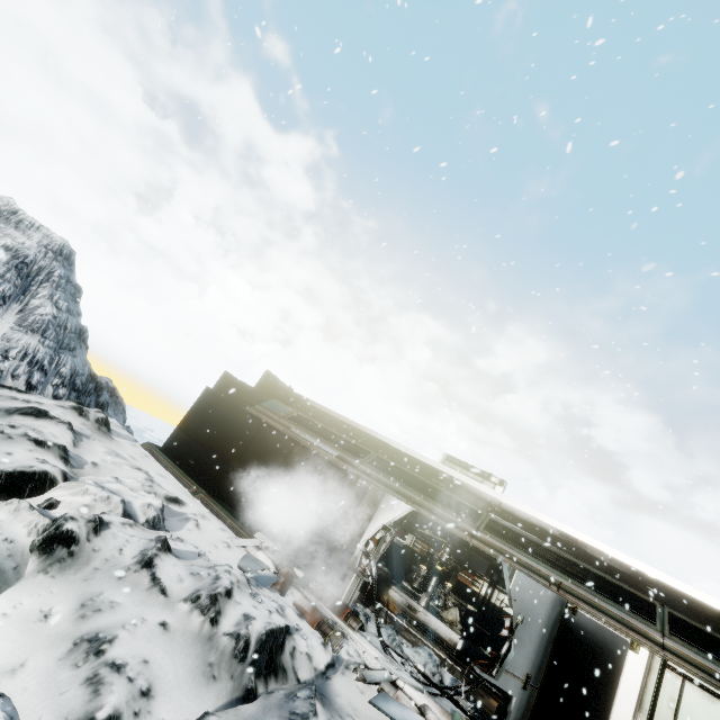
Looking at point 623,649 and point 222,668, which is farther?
point 623,649

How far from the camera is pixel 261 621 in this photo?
557 centimetres

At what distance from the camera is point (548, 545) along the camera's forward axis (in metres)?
8.48

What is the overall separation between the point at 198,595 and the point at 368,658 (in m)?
3.80

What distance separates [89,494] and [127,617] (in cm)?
273

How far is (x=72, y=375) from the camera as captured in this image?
41.7 feet

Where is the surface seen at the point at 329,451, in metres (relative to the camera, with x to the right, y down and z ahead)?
(-0.96, 2.83, 11.12)

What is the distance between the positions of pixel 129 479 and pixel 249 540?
10.9 feet

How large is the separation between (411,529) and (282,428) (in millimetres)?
8745

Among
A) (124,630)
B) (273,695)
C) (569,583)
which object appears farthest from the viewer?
(569,583)

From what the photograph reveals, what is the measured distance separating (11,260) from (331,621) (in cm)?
1470

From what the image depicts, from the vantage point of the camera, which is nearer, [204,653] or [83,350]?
[204,653]

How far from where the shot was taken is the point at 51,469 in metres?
6.99

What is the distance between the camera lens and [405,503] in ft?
30.6

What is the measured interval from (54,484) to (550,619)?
977 cm

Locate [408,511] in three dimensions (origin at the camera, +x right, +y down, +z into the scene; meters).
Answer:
(1.14, 3.54, 8.42)

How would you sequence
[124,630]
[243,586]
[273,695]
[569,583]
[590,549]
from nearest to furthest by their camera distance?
[124,630]
[273,695]
[243,586]
[569,583]
[590,549]

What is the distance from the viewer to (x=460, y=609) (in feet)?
47.5

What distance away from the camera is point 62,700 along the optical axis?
12.6 ft

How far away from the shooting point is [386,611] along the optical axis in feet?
39.2

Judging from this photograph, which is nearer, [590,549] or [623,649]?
[623,649]

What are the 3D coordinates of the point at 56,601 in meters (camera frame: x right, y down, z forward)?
(-4.09, 3.25, 4.85)

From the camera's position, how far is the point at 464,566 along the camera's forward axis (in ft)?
49.8
